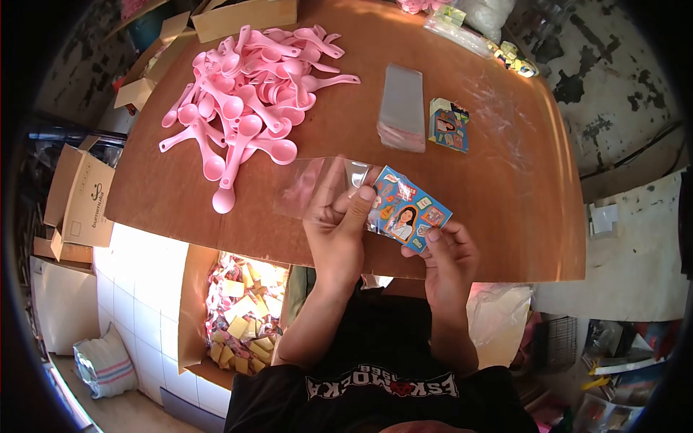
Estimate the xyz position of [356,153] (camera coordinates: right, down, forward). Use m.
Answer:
(0.000, -0.102, 0.319)

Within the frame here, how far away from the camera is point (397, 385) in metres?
0.253

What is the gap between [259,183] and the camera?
287 millimetres

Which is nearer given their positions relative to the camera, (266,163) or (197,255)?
(266,163)

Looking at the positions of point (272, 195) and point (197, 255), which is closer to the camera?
point (272, 195)

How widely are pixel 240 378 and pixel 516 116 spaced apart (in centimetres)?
79.8

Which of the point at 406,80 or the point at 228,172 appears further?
the point at 406,80

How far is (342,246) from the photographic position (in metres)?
0.214

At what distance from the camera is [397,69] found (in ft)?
1.202

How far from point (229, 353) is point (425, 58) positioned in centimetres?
128.4

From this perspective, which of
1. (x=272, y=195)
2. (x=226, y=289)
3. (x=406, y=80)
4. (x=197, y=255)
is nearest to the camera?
(x=272, y=195)

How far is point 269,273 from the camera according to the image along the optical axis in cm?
88.4

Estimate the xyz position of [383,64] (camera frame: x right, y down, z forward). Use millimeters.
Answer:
(54, -315, 364)

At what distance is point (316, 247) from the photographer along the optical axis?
0.227 metres

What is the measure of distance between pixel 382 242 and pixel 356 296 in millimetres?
302

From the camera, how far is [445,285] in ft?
0.736

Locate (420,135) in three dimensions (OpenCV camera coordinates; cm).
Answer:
(10.4, -14.2, 33.5)

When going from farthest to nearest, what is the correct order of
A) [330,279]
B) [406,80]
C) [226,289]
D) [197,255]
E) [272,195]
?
[226,289]
[197,255]
[406,80]
[272,195]
[330,279]

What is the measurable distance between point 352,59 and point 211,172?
0.331m

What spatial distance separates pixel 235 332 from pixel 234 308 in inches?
4.36

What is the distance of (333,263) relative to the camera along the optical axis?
220 millimetres

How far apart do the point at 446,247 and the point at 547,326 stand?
3.774 ft

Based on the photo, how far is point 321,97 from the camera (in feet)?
1.073
